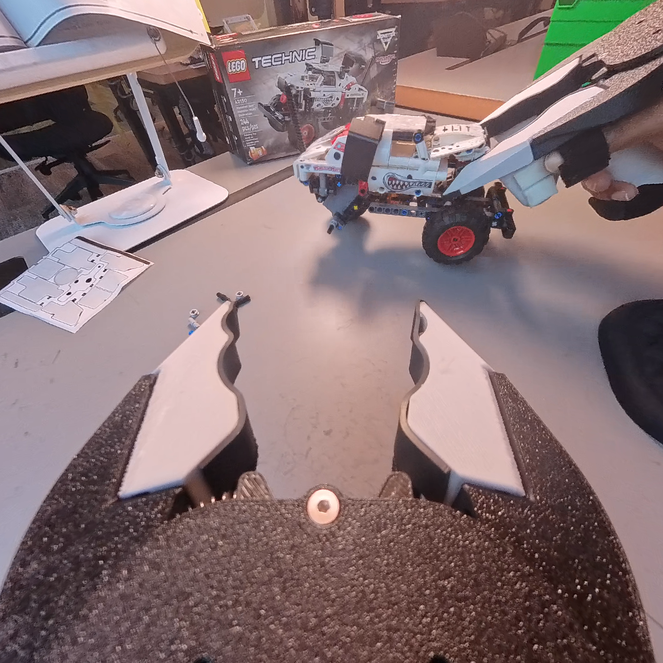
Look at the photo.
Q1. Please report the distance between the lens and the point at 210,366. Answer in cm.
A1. Somewhere near 9.1 cm.

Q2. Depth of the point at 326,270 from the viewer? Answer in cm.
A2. Somewhere near 29.1 cm.

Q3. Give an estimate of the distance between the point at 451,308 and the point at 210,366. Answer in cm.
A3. They're about 21.6 cm apart.

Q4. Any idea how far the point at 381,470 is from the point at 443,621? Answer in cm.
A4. Close to 14.0 cm.

